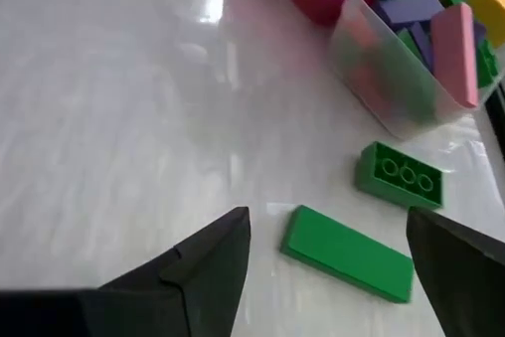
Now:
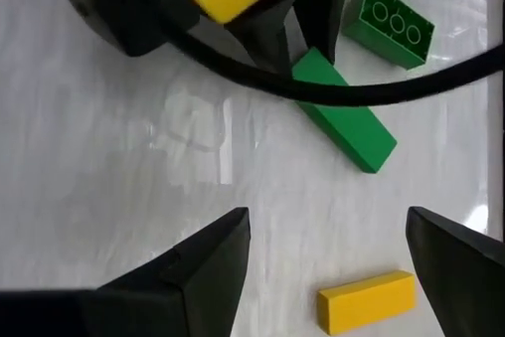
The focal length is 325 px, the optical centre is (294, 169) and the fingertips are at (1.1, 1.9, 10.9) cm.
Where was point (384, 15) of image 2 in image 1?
[394, 169]
